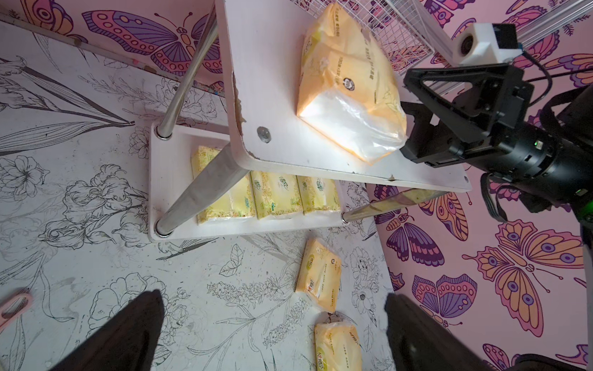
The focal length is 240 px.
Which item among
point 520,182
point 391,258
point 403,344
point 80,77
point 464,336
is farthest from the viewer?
point 391,258

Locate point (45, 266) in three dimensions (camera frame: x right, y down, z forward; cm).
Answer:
(-34.2, 10.4, 30.0)

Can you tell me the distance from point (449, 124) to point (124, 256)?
45.5cm

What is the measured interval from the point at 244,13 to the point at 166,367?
456 mm

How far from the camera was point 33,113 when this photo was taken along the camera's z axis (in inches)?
13.14

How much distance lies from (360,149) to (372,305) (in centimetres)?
61.6

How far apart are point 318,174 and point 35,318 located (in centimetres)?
39.6

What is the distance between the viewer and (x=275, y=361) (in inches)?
18.79

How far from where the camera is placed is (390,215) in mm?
885

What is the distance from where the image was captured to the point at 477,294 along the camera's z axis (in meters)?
0.698

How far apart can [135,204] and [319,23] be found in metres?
0.392

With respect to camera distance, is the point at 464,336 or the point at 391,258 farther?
the point at 391,258

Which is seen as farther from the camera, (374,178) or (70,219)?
(70,219)

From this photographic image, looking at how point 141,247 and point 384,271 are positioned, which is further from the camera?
point 384,271

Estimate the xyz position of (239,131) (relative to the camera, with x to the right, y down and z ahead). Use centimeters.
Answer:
(-3.9, -3.4, 15.6)

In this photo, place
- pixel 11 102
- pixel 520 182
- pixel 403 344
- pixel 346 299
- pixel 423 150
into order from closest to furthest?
pixel 403 344 < pixel 520 182 < pixel 423 150 < pixel 11 102 < pixel 346 299

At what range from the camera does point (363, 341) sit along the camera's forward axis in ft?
2.126

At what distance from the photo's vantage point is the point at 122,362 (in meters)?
0.072

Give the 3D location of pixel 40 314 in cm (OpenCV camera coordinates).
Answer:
(-33.0, 15.6, 28.5)

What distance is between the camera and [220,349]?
417 mm

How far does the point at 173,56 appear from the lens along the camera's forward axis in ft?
1.632

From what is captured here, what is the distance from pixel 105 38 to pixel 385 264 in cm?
92.7

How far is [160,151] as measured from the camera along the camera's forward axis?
1.271 feet
